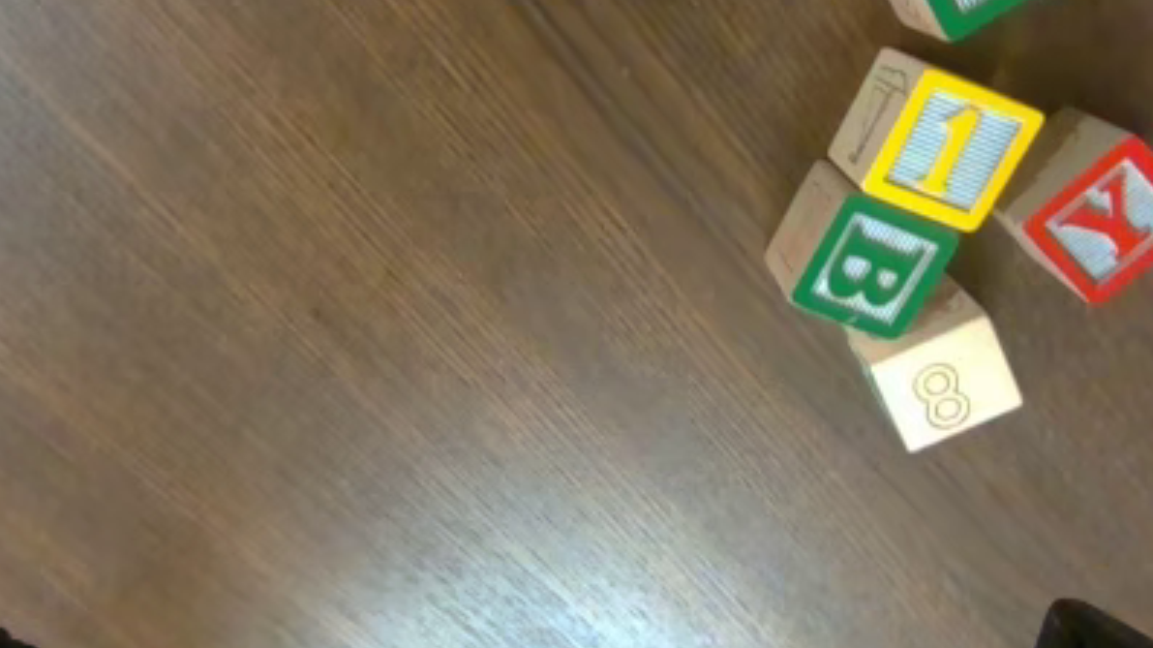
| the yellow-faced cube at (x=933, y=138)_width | 0.038 meters |
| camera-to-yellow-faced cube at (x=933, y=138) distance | 0.208 meters |
